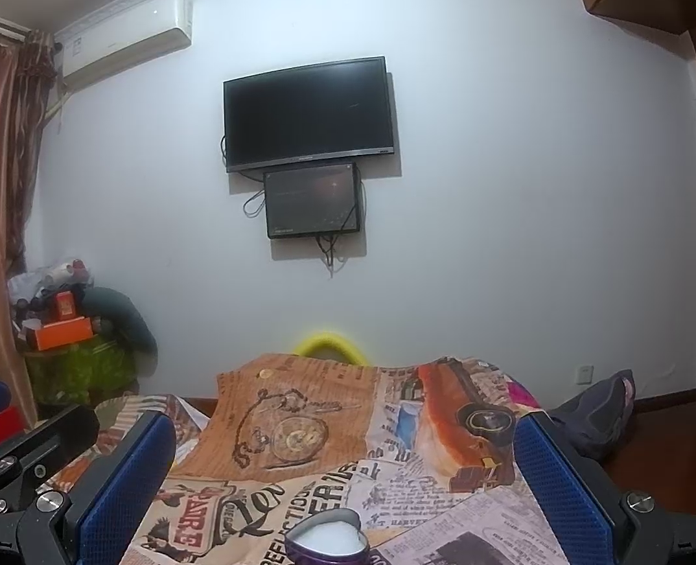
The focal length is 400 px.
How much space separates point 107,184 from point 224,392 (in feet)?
4.859

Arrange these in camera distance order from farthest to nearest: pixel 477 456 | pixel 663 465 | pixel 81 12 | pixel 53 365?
pixel 81 12 → pixel 53 365 → pixel 663 465 → pixel 477 456

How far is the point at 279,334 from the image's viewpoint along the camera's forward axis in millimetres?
1742

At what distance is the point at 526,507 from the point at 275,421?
0.561 meters

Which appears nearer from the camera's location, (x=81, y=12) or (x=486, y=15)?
(x=486, y=15)

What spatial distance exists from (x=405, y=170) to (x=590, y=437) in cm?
129.1

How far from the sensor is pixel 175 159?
5.612 ft

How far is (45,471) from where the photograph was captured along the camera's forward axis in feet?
0.319

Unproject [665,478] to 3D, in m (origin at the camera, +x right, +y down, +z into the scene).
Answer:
(1.278, 0.755, 1.075)

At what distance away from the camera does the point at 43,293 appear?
1.449 metres

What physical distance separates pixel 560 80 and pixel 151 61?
1.983 metres

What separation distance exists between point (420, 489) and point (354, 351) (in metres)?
1.198

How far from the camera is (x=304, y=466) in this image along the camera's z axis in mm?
718

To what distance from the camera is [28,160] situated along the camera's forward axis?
5.496 feet

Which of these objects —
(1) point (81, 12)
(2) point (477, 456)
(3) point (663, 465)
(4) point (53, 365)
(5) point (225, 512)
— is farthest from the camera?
(1) point (81, 12)

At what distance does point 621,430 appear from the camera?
1.266 metres

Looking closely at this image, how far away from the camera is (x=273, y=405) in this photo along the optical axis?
866 mm

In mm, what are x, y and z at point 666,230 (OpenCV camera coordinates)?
(1510, -269, 1447)

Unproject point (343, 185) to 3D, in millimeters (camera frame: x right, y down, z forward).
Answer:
(-16, -384, 1558)

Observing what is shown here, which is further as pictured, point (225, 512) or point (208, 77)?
point (208, 77)

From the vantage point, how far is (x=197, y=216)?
5.660ft

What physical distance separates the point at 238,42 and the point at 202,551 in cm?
194.2

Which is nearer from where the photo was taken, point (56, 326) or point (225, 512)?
point (225, 512)
